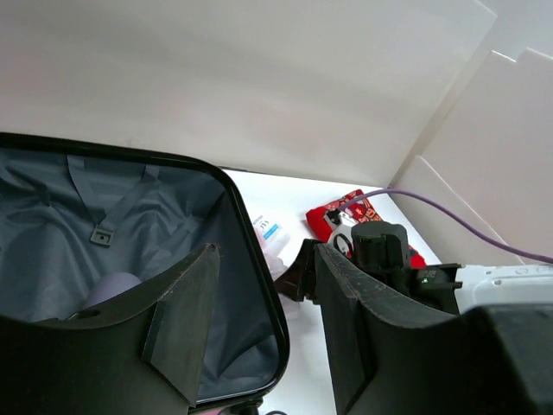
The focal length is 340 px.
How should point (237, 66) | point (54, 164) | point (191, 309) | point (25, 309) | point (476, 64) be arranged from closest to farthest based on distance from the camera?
point (191, 309)
point (25, 309)
point (54, 164)
point (237, 66)
point (476, 64)

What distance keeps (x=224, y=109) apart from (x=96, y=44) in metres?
0.26

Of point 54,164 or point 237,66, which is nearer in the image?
point 54,164

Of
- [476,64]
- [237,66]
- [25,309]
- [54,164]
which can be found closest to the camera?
[25,309]

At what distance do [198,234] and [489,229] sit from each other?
28.18 inches

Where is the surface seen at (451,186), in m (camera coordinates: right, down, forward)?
(0.485, -0.074, 0.944)

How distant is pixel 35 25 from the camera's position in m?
0.53

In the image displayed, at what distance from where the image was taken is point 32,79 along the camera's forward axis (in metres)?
0.58

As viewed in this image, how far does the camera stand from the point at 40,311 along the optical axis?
414 mm

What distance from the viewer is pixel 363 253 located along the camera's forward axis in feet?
1.43

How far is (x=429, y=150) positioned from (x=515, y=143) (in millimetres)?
239

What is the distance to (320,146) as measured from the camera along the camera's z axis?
90.9cm

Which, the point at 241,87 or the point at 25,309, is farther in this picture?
the point at 241,87

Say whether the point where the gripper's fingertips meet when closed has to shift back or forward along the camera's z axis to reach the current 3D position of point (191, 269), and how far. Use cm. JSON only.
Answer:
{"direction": "back", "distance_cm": 4.2}

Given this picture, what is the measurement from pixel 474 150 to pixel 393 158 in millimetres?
227

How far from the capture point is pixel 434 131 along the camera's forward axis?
3.270 ft

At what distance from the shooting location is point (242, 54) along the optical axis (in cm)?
67.3

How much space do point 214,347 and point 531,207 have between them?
757 mm

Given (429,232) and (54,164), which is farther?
(429,232)

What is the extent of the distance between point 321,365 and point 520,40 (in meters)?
0.88

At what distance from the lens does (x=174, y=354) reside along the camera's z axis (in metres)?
0.09

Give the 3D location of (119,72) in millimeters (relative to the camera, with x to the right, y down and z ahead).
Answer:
(-293, -258, 617)

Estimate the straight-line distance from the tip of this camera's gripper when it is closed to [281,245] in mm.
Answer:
539

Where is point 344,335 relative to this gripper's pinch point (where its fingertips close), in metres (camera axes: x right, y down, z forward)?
(0.023, 0.016, -0.062)

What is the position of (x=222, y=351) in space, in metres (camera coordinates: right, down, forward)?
(-0.079, 0.195, 0.473)

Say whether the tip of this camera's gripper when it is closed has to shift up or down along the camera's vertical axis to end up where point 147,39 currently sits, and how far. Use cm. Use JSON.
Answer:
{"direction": "up", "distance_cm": 32.4}

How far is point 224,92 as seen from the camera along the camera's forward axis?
0.71 meters
